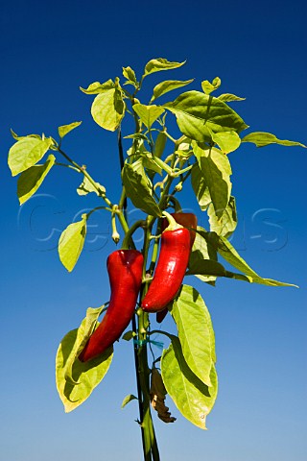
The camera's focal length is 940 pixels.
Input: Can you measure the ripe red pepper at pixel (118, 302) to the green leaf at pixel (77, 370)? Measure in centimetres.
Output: 9.8
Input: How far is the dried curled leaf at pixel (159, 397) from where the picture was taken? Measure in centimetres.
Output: 103.5
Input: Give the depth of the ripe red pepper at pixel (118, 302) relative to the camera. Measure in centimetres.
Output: 99.3
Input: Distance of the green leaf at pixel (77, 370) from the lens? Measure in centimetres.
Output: 103.0
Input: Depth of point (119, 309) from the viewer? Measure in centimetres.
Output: 99.2
